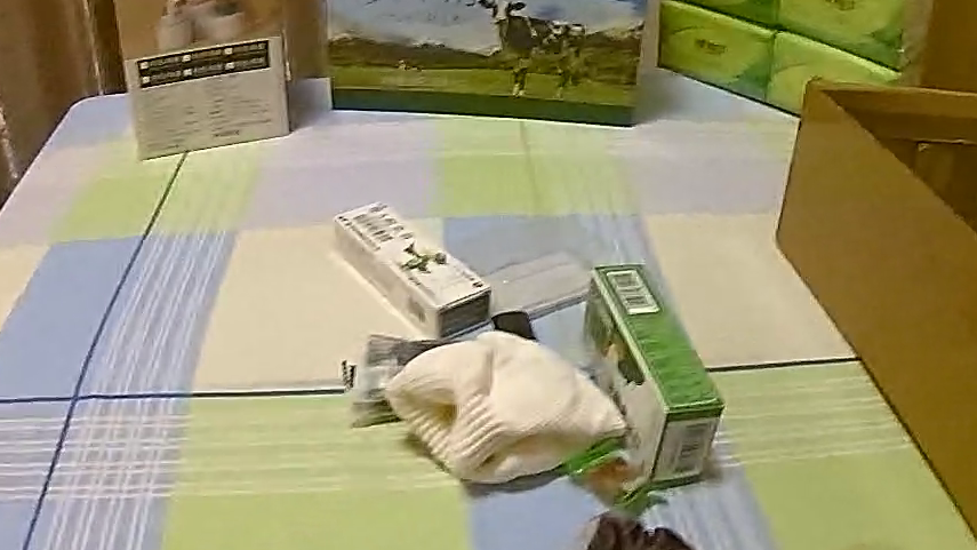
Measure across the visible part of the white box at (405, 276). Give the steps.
Real size ≈ 4.4 cm
Endpoints: (387, 300), (430, 245)
Apparent size = √((430 − 387)² + (300 − 245)²) = 70 px
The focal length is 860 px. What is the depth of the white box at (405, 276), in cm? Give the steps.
Depth = focal length × real size / apparent size = 860 × 4.4 / 70 = 54.1 cm
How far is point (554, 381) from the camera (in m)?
0.416
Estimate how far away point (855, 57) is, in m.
0.682
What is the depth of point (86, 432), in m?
0.439
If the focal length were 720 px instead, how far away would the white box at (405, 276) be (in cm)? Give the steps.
Depth = focal length × real size / apparent size = 720 × 4.4 / 70 = 45.3 cm
